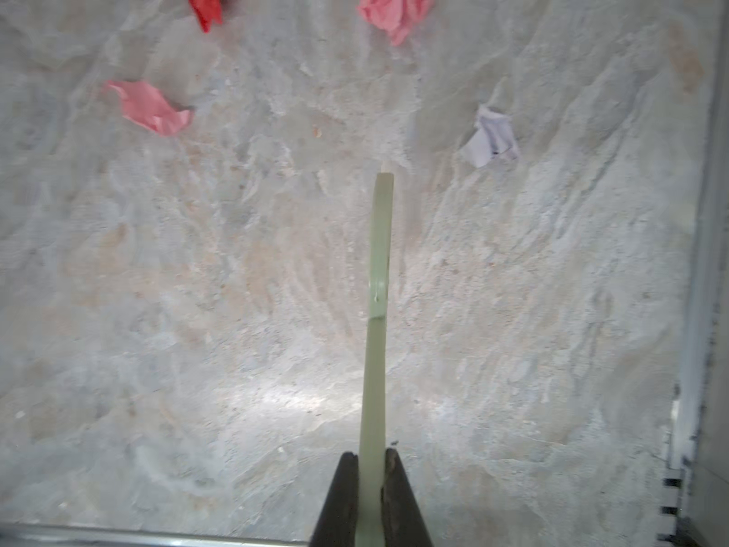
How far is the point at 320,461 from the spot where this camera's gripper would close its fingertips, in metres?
0.262

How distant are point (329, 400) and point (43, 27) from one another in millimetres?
437

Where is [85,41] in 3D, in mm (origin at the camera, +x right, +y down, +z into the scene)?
(-265, -207, 306)

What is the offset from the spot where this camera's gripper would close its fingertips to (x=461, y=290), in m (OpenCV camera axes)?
(0.094, -0.040, 0.203)

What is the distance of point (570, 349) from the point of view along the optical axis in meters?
0.289

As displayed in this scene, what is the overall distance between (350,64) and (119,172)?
24.6 centimetres

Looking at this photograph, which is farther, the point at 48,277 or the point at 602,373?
the point at 48,277

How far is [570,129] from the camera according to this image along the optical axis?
0.279 m

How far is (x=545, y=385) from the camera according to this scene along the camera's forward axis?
0.958ft

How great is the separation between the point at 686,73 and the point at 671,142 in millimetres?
51

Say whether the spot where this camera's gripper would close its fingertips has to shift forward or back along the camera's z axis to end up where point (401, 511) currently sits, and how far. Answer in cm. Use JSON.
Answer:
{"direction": "back", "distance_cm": 2.4}

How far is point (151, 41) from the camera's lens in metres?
0.301

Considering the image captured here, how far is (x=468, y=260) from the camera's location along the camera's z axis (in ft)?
0.956

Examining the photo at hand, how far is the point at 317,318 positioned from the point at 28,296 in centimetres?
31.7

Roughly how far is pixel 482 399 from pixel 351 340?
0.463 ft

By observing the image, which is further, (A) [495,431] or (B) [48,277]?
(B) [48,277]

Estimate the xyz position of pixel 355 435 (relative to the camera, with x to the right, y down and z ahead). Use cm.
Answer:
(-1.0, 15.8, 30.9)

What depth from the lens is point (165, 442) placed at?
325mm

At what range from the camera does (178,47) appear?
0.984 feet

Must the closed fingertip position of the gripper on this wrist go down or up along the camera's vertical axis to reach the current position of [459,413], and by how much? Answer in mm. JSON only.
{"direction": "down", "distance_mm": 75}

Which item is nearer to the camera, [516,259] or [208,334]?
[516,259]

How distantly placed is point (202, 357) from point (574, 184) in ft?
1.285

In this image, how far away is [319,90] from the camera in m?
0.293

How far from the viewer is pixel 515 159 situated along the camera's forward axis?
28.4cm

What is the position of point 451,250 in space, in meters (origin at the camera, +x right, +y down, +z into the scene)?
(0.081, -0.018, 0.292)
